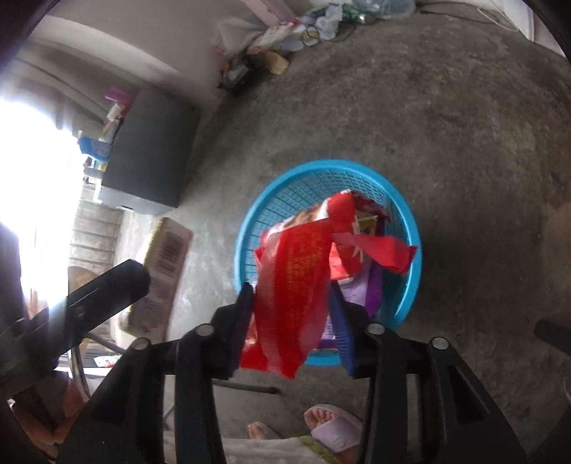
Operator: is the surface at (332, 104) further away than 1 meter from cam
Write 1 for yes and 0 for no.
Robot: 0
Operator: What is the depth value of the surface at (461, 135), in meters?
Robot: The camera is 0.332 meters from the surface at (461, 135).
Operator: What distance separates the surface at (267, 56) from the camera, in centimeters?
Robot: Maybe 69.1 centimeters.
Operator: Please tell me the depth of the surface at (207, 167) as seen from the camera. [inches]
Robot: I'd say 32.6 inches.
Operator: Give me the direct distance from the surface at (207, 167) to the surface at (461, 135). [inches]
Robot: I'd say 34.3 inches.
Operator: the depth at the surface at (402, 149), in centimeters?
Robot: Around 41.0 centimeters.
